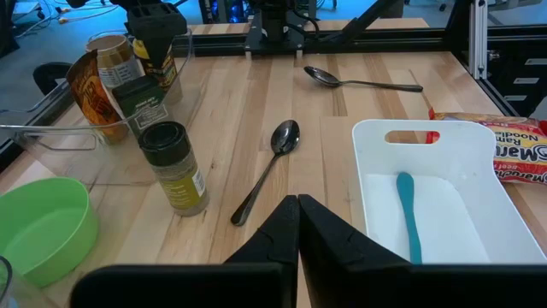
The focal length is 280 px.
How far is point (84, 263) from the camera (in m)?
0.283
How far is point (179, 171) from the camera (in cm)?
27.0
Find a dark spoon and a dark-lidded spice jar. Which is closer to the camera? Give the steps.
Dark spoon: at (285, 137), depth: about 37.8 cm
Dark-lidded spice jar: at (164, 141), depth: about 25.3 cm
Comparison: 25.3 < 37.8
Closer to the camera: dark-lidded spice jar
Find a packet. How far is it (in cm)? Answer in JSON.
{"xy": [521, 136], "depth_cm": 30.8}
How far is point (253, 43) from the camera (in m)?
0.584
